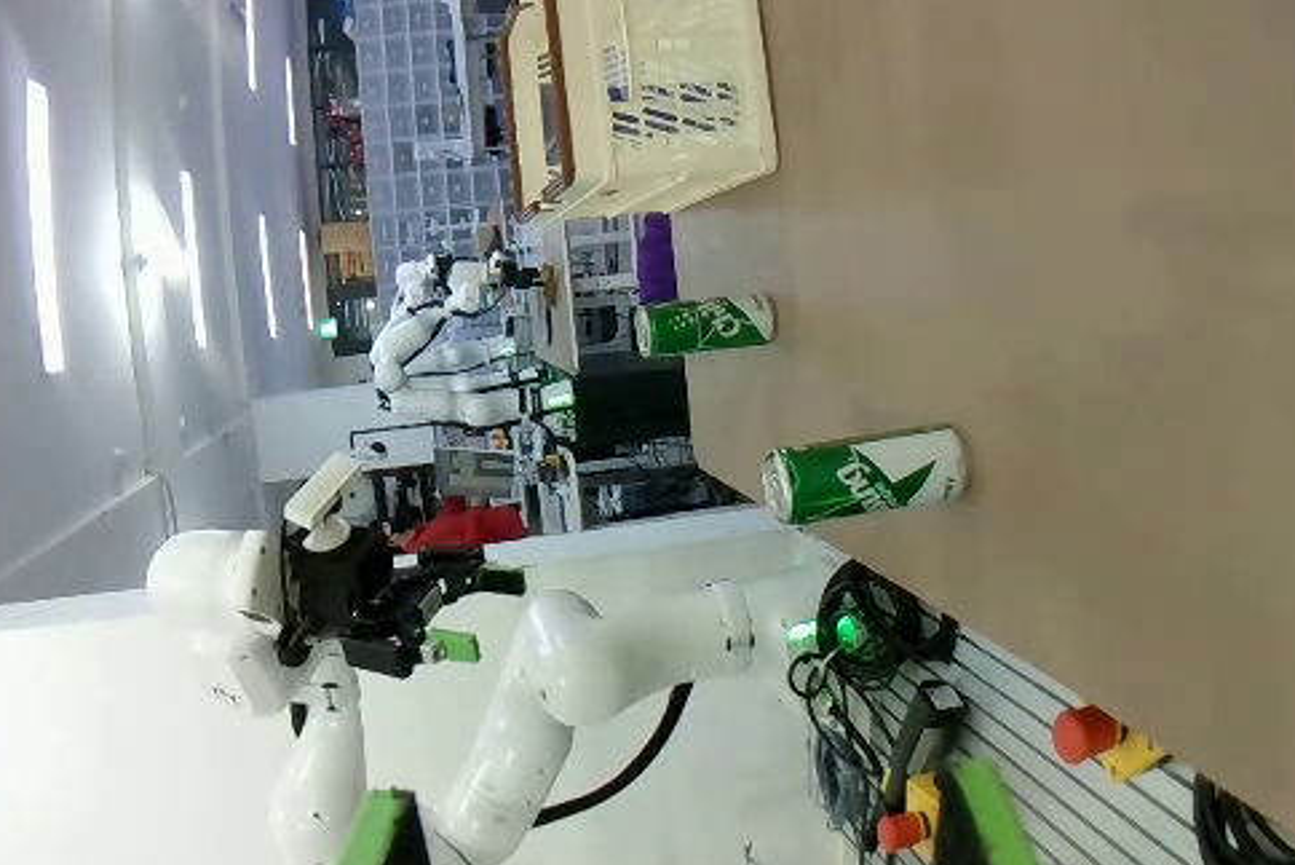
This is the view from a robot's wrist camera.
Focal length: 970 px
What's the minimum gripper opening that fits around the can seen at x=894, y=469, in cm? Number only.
4.9

